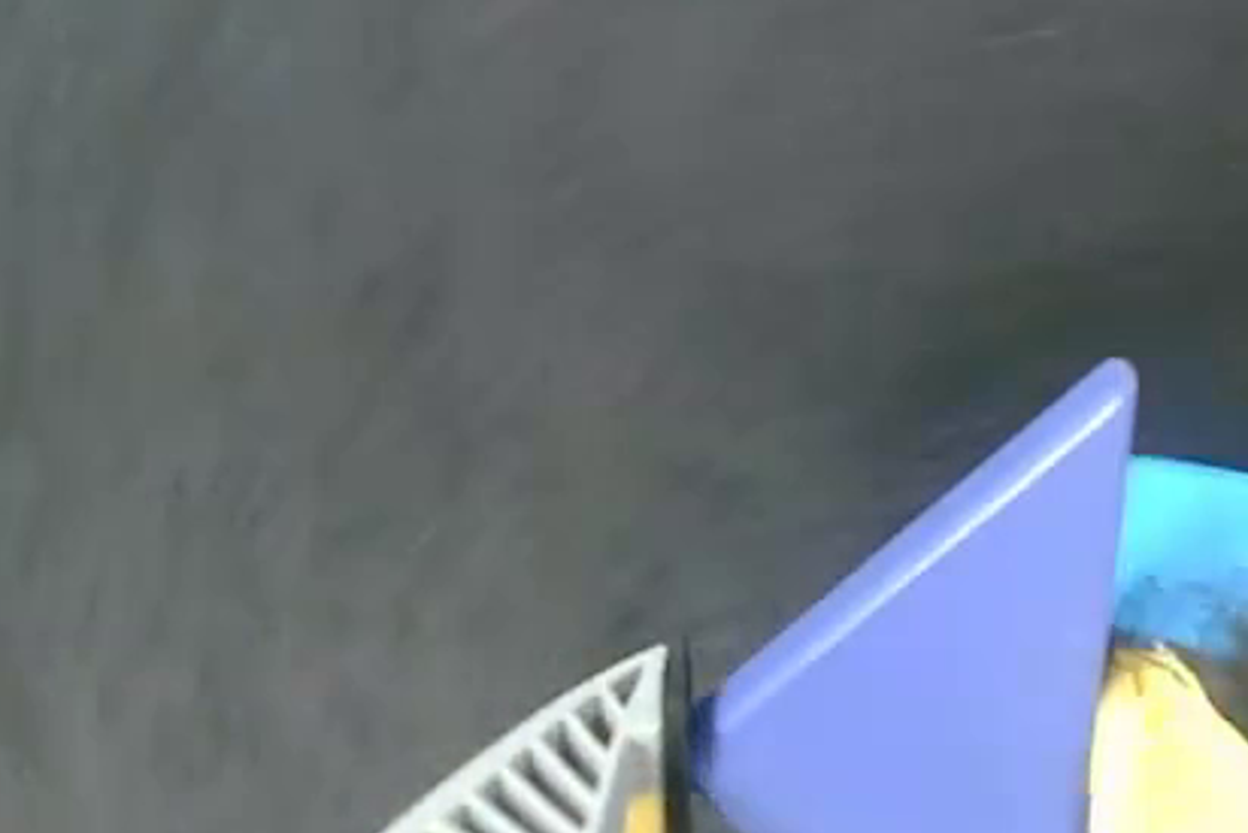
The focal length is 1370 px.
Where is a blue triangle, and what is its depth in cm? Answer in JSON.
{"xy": [895, 752], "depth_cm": 11.6}
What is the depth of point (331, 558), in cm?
16.9
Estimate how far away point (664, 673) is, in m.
0.117
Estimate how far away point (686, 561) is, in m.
0.163
